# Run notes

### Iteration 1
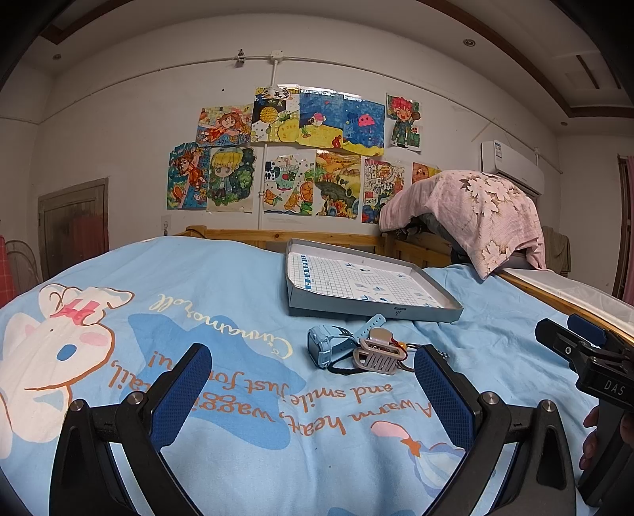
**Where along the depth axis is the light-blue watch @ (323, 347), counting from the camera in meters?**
0.277

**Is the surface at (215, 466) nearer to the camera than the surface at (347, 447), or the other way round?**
surface at (215, 466)

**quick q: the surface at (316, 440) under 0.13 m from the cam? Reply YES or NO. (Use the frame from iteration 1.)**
NO


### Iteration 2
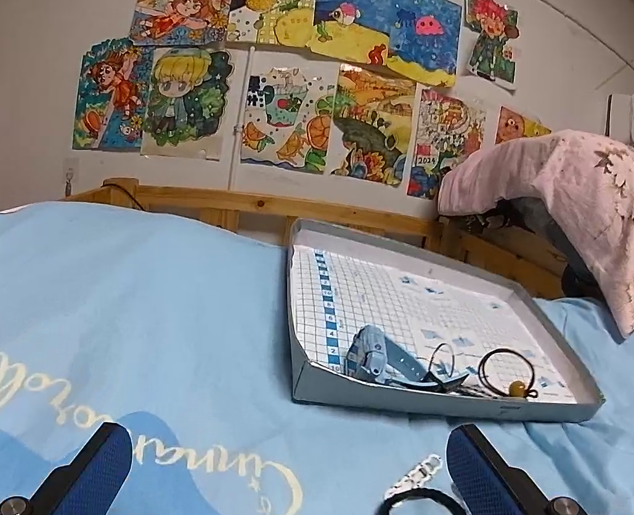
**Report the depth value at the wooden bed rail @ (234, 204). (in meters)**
1.112

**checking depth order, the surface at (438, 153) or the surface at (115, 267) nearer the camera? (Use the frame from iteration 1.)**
surface at (115, 267)

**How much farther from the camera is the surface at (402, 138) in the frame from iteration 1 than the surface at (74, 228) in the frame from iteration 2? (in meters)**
0.922

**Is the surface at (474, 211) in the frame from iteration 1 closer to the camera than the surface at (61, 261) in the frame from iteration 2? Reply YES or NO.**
NO

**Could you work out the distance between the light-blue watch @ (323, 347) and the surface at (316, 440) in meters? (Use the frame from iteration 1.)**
0.114

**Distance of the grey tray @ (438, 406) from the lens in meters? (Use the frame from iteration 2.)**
0.262

